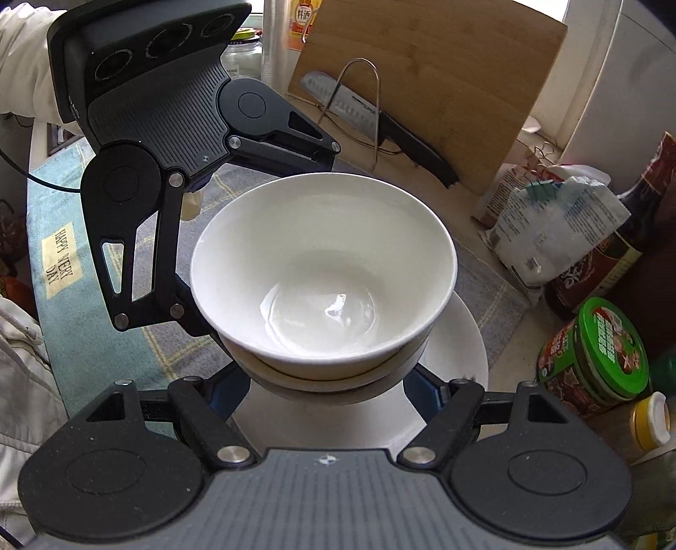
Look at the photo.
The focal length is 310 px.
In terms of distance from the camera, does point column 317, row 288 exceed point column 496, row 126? no
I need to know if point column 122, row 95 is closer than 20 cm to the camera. yes
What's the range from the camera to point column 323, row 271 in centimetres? 15.9 cm
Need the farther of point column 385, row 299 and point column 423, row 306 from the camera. point column 385, row 299
